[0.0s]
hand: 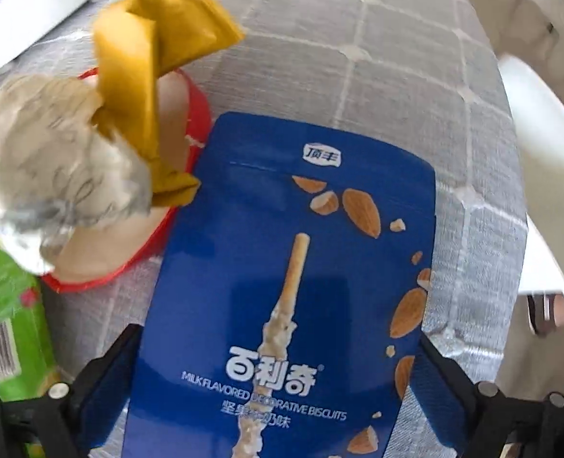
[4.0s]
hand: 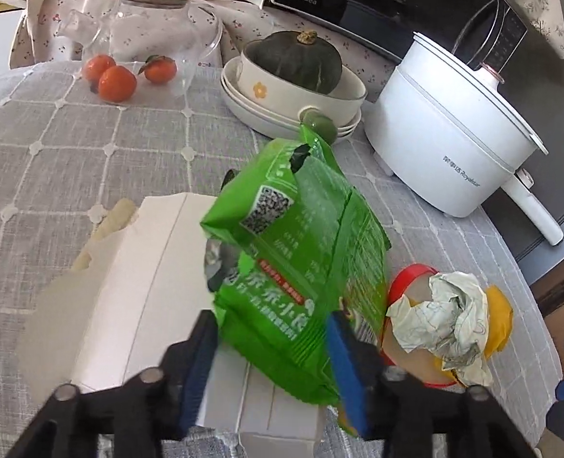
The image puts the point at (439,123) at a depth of 28cm.
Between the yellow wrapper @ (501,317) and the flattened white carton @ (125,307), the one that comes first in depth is the flattened white carton.
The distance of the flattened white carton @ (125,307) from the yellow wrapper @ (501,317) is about 26cm.
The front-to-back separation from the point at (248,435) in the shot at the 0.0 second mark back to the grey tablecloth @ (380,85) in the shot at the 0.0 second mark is 5cm.
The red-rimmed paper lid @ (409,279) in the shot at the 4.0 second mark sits 21cm from the camera.
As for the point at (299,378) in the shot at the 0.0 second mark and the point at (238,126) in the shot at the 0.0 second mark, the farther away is the point at (238,126) in the shot at the 0.0 second mark.
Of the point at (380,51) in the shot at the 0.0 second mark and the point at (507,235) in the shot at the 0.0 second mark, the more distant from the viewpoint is the point at (380,51) in the shot at the 0.0 second mark.
